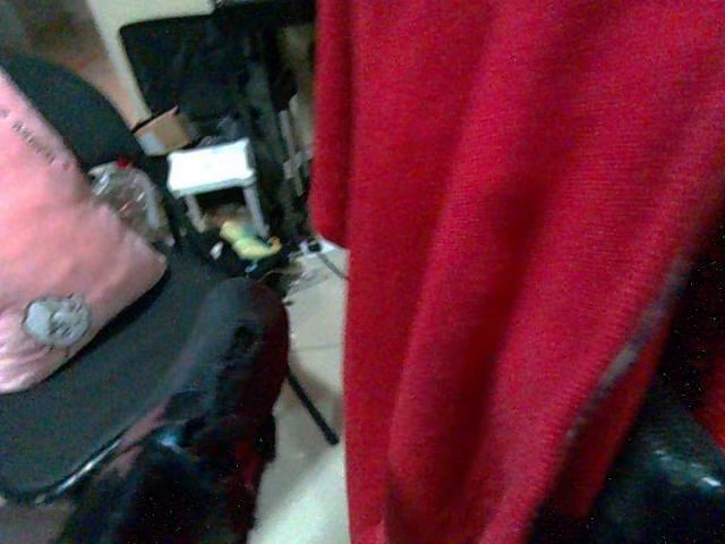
Prompt: Let me know the depth of point <58, 297>.
Response: 61 cm.

Prompt: Where along the depth axis is point <178, 243>, counting from the camera?
Response: 85 cm.

Prompt: Is point <71, 130> farther from the camera than point <16, 449>, or is it the other way around?
Response: Point <71, 130>.

Prompt: Estimate the extra distance from the camera to point <34, 300> compared with point <593, 466>.
Response: 54 cm.

Prompt: Tell me the distance from the viewpoint to point <317, 457>.
Response: 88 cm.

